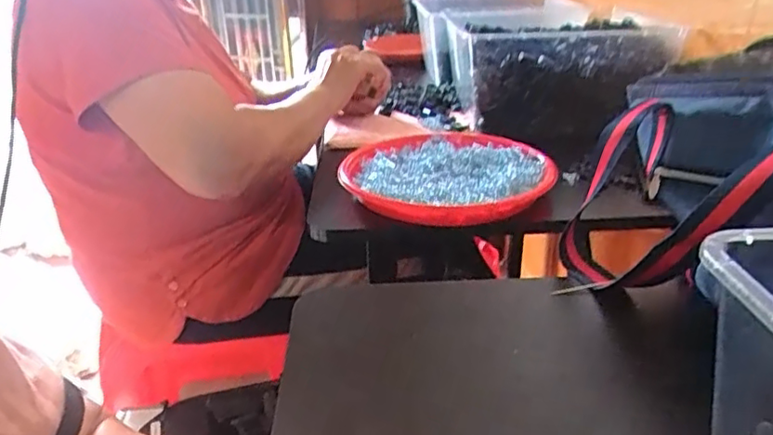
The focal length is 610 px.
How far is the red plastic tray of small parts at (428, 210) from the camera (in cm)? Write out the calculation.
Edge pixels: (337, 180), (558, 180)
Physical size ≈ 25.9 cm
Apparent size = 558 - 337 = 221 px
Depth = focal length × physical size / apparent size = 610 × 25.9 / 221 = 71.5 cm
